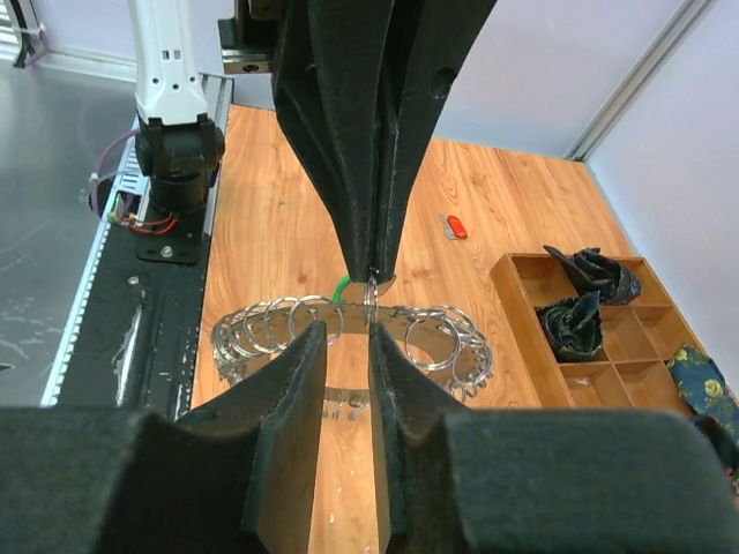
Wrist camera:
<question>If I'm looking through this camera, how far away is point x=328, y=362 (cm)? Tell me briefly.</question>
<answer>51.6 centimeters or so.</answer>
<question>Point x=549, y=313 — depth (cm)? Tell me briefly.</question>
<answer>Looks like 57.4 centimeters.</answer>
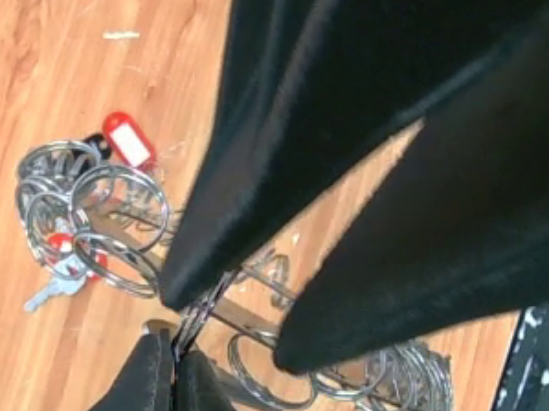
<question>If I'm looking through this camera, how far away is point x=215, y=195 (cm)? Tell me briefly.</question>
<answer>10.5 centimeters or so.</answer>
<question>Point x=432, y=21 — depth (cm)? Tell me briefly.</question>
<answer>Looks like 6.4 centimeters.</answer>
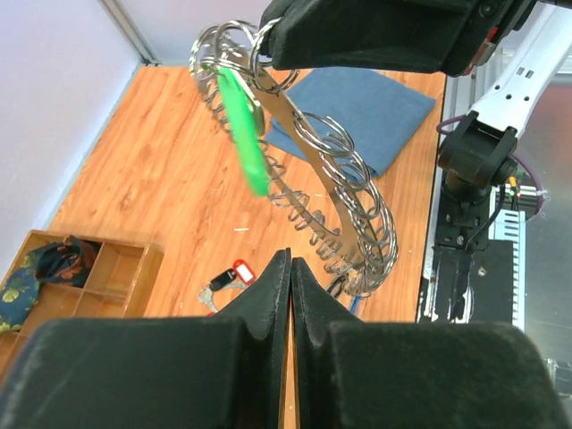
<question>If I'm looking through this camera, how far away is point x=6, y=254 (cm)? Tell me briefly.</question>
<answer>65.4 centimeters or so.</answer>
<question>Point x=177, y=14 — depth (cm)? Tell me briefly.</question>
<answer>Looks like 76.5 centimeters.</answer>
